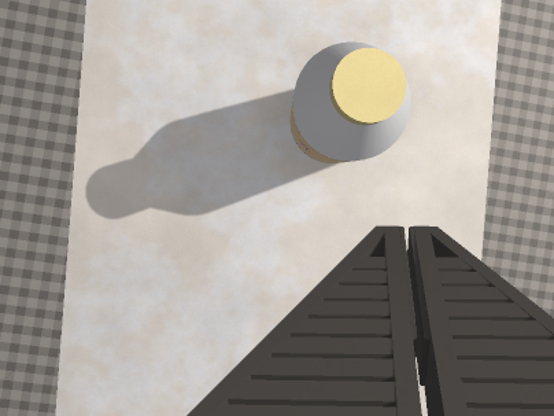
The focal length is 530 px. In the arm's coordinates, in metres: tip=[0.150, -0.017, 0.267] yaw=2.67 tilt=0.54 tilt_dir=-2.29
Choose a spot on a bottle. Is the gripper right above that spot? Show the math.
Bottle: at (355, 96)
Going straight down, the gripper lands at: (318, 193)
Error right in the image ~ 0.004 m
Error up in the image ~ 0.046 m
Image right, in the arm's axes = (cos(yaw), sin(yaw)) = (cos(2.67), sin(2.67)) = (-0.891, 0.454)
Image up, in the arm's axes = (-sin(yaw), cos(yaw)) = (-0.454, -0.891)
Move = error right * image right + error up * image up = 0.004 * (-0.891, 0.454) + 0.046 * (-0.454, -0.891) = (-0.024, -0.039) m
Goal = tip + move = (0.150, -0.017) + (-0.024, -0.039) = (0.126, -0.056) m
Distance to move = sqrt((-0.024)**2 + (-0.039)**2) = 0.046 m
Lined up (within 0.02 m)? 0.046 >= 0.02, so no
